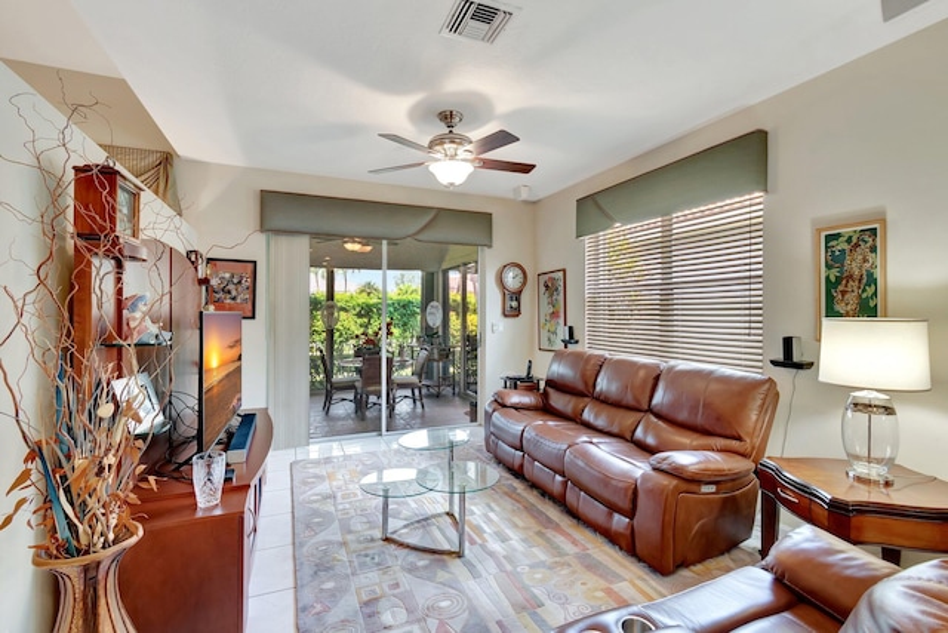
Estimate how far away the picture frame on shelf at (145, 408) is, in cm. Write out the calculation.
Edges: (127, 375), (151, 434)
True span ≈ 29.3 cm
Apparent span = √((151 − 127)² + (434 − 375)²) = 64 px
Focal length ≈ 430 px
Depth = focal length × true span ÷ apparent span = 430 × 29.3 ÷ 64 = 196.9 cm
